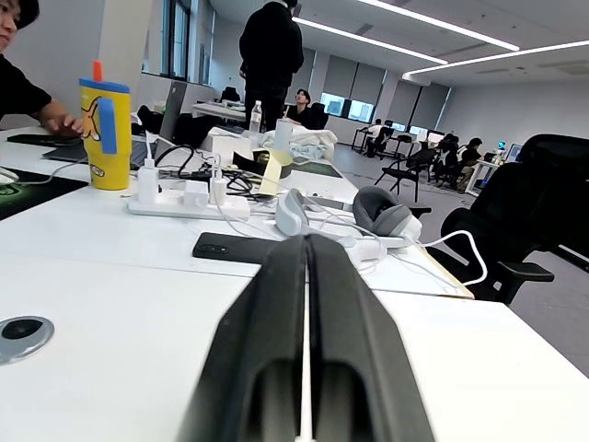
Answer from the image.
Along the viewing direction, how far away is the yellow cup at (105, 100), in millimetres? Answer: Somewhere near 517 millimetres.
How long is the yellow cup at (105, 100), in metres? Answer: Maybe 0.209 metres.
